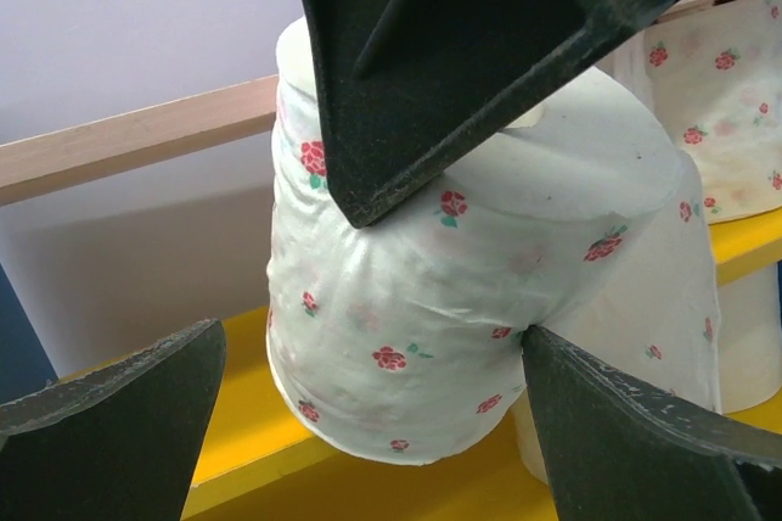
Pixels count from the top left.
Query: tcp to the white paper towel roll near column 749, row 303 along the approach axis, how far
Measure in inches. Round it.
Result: 4
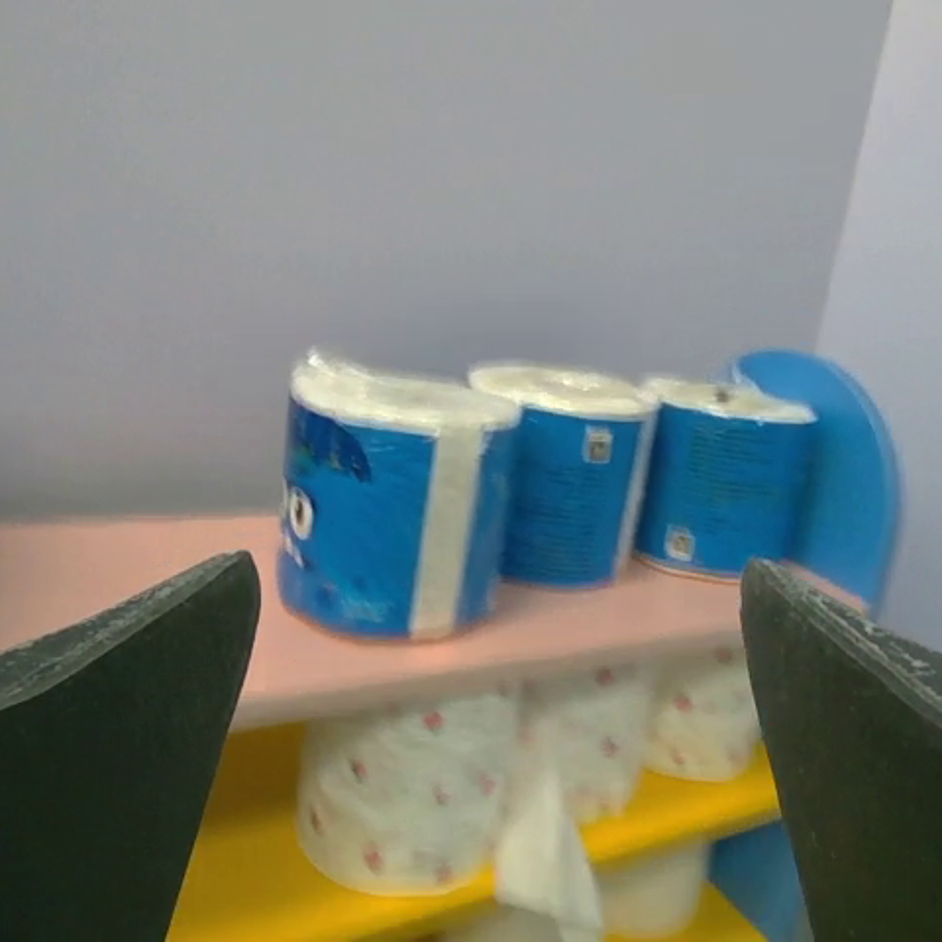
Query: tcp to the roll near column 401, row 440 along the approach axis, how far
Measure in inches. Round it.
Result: 6
